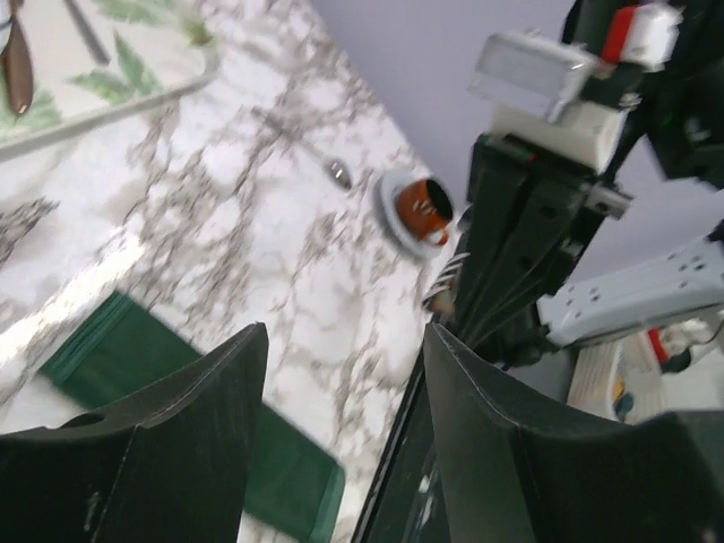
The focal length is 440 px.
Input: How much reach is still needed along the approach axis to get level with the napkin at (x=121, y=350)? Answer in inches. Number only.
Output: 2.9
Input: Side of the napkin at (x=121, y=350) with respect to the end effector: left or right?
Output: left
